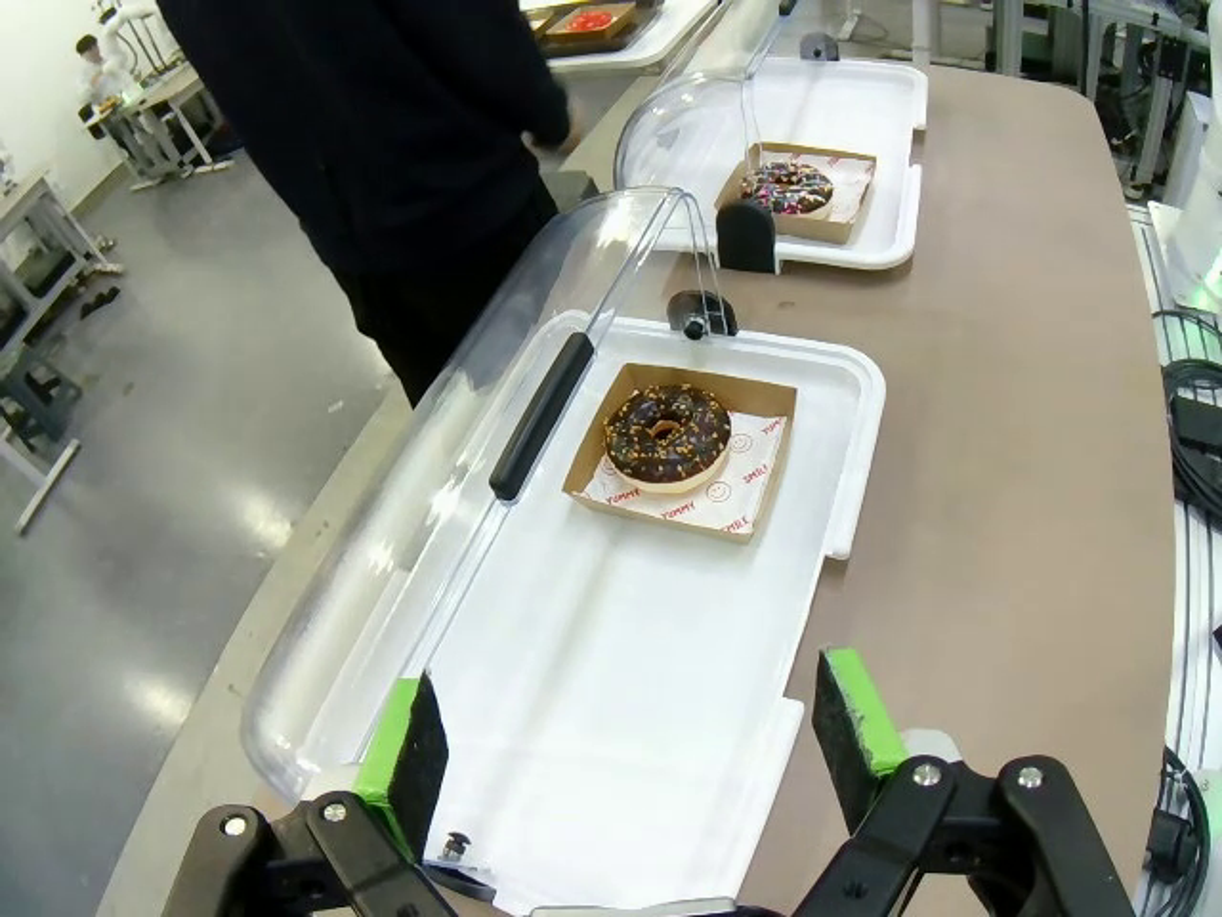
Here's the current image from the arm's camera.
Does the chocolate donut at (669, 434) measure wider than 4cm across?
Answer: yes
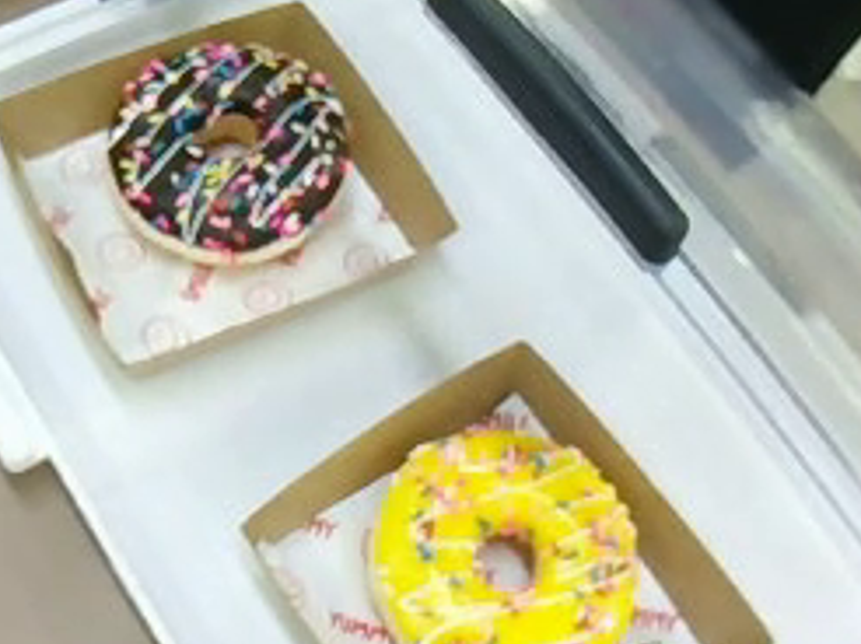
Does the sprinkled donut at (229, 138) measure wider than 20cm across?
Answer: no
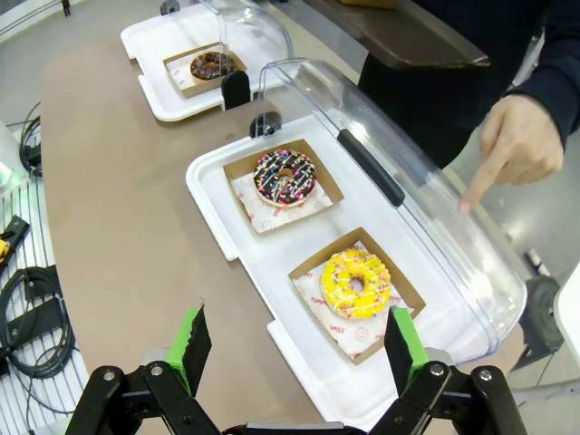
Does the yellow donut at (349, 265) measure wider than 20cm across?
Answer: no
